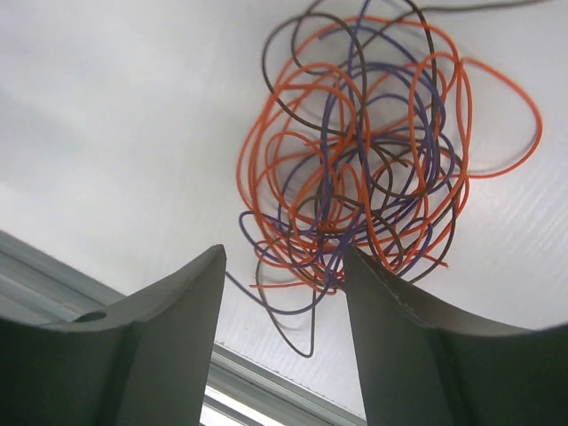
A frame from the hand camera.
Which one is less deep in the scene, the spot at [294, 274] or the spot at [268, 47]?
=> the spot at [268, 47]
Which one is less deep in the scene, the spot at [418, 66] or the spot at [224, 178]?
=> the spot at [418, 66]
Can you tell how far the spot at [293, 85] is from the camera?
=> 19.8 cm
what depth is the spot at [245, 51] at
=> 19.8 cm
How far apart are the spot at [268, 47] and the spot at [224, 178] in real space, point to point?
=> 7.9 cm
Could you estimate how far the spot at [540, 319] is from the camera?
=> 20.9 cm
